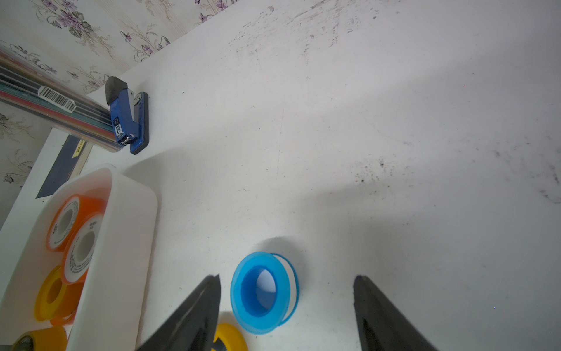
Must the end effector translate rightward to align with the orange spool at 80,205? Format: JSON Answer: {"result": false}
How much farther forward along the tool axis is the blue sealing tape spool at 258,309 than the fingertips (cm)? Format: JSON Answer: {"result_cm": 3.8}
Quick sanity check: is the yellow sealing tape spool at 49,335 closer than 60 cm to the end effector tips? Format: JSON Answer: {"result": true}
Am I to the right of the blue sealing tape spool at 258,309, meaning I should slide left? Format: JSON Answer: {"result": true}
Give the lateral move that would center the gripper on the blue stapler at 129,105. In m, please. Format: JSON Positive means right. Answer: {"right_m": -0.289}
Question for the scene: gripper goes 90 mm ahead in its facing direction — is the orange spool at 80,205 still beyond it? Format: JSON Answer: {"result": true}
